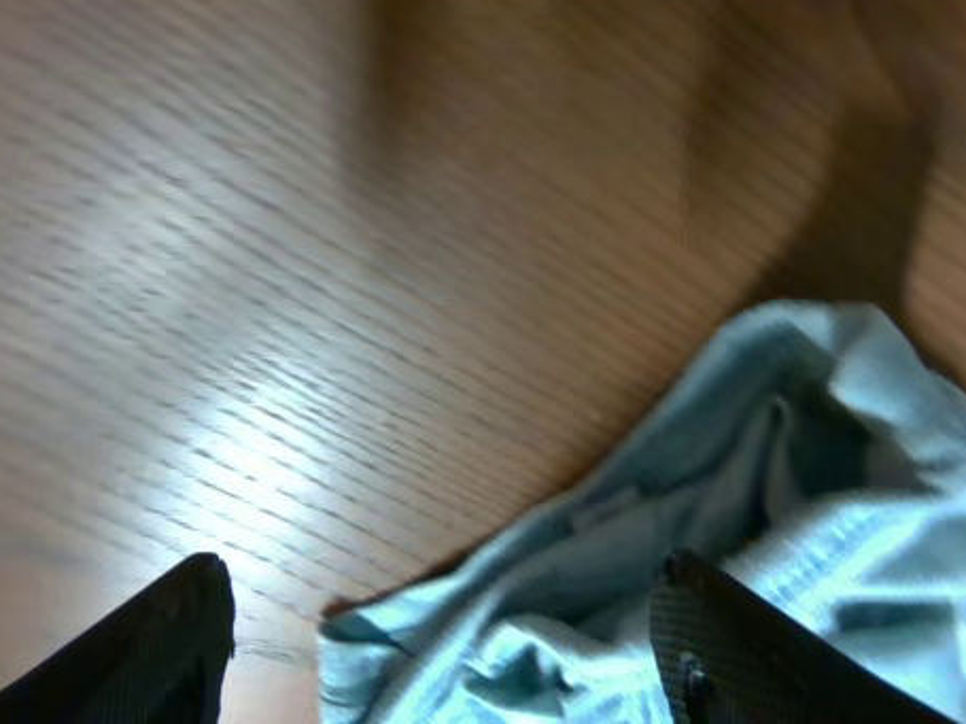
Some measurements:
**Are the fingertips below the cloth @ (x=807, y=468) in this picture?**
Yes.

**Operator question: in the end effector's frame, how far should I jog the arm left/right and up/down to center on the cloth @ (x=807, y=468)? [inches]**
It's 3.3 inches to the right and 0.9 inches down.

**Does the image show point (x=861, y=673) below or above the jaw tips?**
Point (x=861, y=673) appears below the jaw tips in the image.

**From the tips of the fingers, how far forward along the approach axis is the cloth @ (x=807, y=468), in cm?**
5.9 centimeters from the fingertips.

